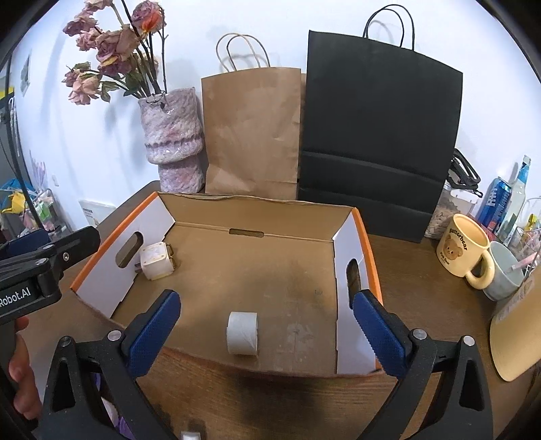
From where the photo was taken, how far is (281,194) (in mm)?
391

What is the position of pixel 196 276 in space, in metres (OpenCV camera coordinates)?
(-0.097, 0.064, 0.270)

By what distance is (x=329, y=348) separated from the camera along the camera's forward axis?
0.626 ft

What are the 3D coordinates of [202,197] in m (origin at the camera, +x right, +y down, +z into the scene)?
(-0.104, -0.050, 0.314)

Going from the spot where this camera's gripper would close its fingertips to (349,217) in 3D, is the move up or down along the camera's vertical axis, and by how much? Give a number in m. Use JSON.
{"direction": "up", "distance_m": 0.054}

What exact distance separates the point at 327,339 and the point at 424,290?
0.178 m

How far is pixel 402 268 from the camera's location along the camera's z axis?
0.276m

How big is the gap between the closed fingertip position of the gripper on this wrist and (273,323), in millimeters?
114

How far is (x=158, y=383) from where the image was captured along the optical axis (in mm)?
150

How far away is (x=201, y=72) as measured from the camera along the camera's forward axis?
1.121 ft

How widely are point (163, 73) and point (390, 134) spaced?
46.8 centimetres

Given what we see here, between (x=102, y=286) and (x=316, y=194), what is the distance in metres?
0.352

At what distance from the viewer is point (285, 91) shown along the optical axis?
29.4 cm

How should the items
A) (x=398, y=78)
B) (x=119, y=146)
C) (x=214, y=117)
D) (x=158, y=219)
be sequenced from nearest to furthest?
(x=398, y=78), (x=158, y=219), (x=214, y=117), (x=119, y=146)

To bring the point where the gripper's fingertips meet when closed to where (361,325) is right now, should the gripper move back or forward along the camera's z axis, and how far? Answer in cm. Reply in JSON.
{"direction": "back", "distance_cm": 3.7}

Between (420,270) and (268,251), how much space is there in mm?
256

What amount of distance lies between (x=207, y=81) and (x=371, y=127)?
0.317 metres

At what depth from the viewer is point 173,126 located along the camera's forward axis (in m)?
0.330

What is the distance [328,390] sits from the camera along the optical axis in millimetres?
153

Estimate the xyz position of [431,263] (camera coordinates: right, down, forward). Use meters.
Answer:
(0.288, 0.059, 0.278)

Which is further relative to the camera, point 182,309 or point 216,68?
point 216,68

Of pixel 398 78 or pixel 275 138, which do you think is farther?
pixel 275 138

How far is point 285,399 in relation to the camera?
0.149 m

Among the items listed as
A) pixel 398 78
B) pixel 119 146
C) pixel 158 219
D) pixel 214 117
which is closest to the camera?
pixel 398 78

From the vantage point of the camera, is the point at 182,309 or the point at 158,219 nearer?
the point at 182,309

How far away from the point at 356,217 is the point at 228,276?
190 millimetres

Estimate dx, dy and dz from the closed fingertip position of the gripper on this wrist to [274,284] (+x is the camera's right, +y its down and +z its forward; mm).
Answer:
(8, 34, 133)
